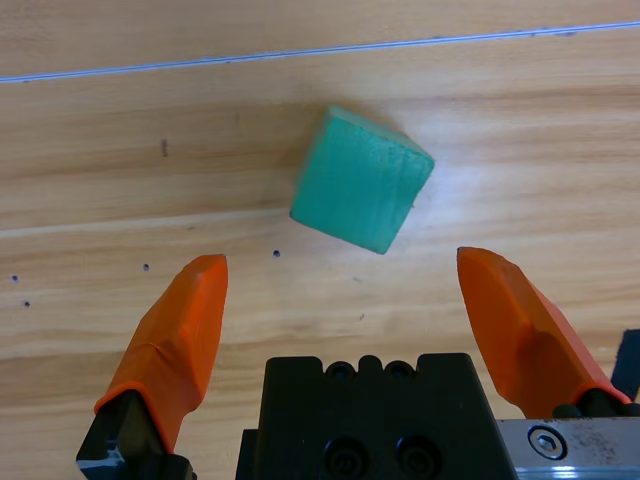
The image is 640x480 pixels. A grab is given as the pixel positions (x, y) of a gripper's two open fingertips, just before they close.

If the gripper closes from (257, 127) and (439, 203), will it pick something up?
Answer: Yes

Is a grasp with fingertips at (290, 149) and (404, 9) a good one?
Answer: No

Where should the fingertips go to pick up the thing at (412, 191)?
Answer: [[326, 249], [383, 70]]

